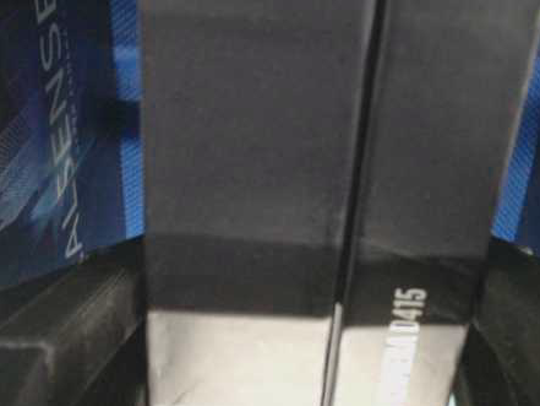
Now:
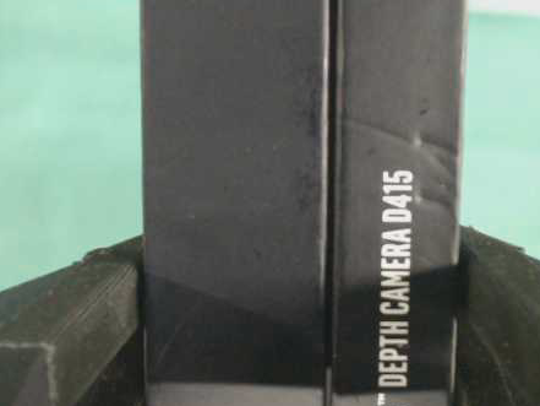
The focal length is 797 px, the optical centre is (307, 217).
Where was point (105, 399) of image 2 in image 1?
on the gripper
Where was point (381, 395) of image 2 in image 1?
out of view
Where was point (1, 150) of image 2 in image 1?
out of view
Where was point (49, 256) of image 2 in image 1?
out of view
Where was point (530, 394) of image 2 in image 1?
on the gripper
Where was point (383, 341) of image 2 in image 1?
out of view
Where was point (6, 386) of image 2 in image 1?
on the gripper
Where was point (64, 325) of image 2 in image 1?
on the gripper
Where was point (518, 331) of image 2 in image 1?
on the gripper
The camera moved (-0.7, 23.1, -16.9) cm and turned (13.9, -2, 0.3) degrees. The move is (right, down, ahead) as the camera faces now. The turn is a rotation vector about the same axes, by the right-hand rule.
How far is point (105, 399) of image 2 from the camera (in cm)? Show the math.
Same point in image 1: it moves with the camera, so can't triangulate
Depth ≈ 12.3 cm
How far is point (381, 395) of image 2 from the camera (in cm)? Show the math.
Same point in image 1: out of view, so can't triangulate
Depth ≈ 12.9 cm
